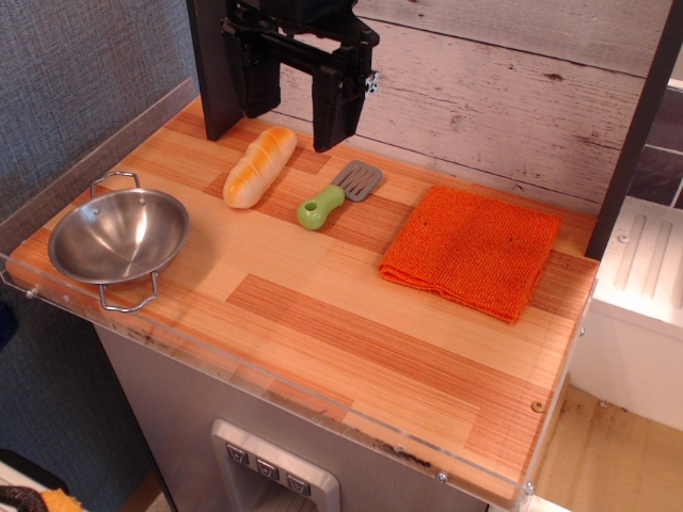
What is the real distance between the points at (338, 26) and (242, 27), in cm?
6.2
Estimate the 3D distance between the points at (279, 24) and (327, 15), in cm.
2.4
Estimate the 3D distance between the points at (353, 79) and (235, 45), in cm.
7.3
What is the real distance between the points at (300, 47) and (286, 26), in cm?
2.0
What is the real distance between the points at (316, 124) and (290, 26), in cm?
4.9
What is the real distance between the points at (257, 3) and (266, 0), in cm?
1.4
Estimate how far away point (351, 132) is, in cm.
35.2
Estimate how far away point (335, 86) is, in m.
0.31
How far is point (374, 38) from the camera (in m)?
0.30
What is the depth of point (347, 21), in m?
0.31
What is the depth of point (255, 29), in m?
0.35
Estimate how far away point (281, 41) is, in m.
0.34
